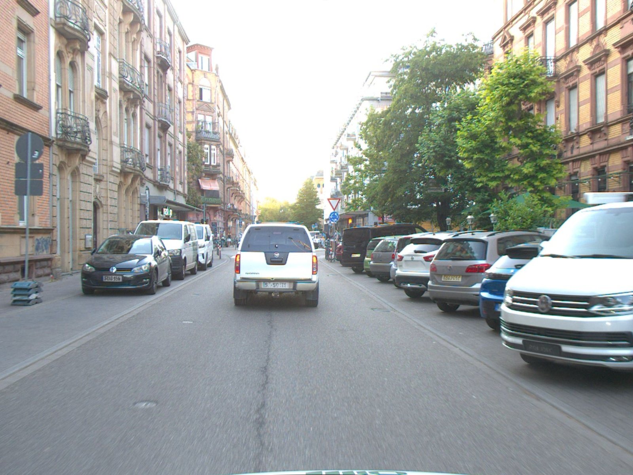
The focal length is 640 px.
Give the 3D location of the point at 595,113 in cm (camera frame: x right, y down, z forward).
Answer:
(1148, -489, 2616)

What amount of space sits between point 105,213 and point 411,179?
1657 centimetres

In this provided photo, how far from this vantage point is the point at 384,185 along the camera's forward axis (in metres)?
35.7

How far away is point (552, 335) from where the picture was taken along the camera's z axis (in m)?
6.76

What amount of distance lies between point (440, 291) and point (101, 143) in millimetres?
18341

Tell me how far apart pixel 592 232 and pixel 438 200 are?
29194 millimetres

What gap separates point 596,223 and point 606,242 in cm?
48

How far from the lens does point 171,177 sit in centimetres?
3878

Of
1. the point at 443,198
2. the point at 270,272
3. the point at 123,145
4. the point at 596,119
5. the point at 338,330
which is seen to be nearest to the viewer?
the point at 338,330

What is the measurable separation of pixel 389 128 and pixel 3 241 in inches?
947

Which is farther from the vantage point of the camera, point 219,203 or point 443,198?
point 219,203

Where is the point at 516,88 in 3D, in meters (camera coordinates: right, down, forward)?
(7.39, -5.23, 23.47)

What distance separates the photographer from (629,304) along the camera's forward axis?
6.36m

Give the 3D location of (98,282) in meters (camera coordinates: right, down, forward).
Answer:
(-5.24, 1.04, 15.44)

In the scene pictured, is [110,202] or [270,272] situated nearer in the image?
[270,272]

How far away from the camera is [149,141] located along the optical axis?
35947 mm

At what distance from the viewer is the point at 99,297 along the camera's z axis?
1527 cm

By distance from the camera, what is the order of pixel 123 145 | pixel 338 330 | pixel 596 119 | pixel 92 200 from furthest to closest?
pixel 123 145, pixel 596 119, pixel 92 200, pixel 338 330

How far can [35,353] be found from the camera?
27.0 feet

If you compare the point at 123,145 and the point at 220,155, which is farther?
the point at 220,155

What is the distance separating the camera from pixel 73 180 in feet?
74.8

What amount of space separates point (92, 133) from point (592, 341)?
21007 mm

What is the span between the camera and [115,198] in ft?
90.7
